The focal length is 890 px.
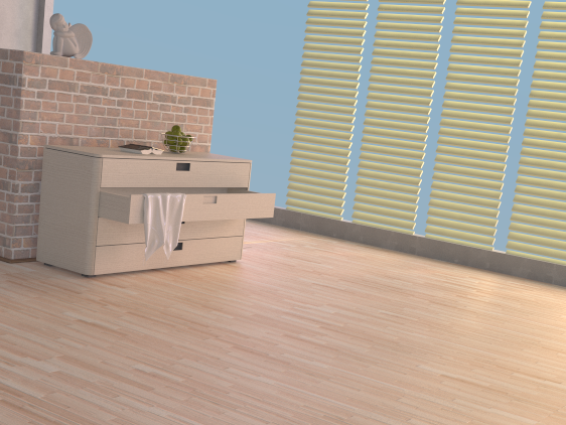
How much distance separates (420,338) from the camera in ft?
12.9

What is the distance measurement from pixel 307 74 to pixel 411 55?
3.02 feet

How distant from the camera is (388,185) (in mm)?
6635

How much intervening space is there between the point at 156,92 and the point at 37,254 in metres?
1.20

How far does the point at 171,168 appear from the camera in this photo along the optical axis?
188 inches

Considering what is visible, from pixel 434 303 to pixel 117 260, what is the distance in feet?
5.51

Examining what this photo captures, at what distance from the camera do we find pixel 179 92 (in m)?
5.38

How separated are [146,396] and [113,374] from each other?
0.24m

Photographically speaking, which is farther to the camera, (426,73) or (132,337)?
(426,73)

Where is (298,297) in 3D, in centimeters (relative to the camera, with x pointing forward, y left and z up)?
(454, -8, -43)

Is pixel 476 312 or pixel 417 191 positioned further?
pixel 417 191

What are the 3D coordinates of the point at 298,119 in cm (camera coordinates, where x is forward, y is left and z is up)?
(713, -13, 73)

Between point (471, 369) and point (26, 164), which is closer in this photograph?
point (471, 369)

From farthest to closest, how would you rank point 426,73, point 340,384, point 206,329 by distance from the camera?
point 426,73 > point 206,329 > point 340,384

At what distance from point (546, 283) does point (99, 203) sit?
9.99ft

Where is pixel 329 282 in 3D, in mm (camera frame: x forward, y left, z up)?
(5039, -265, -397)

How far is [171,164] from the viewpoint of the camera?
477cm

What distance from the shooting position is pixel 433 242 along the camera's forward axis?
6.37 metres

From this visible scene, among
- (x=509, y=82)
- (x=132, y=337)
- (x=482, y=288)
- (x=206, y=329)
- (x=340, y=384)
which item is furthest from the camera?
(x=509, y=82)

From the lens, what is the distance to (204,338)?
11.7 feet

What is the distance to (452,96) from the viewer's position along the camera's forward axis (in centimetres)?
629

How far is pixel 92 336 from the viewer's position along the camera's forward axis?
135 inches

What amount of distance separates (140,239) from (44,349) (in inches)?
59.8
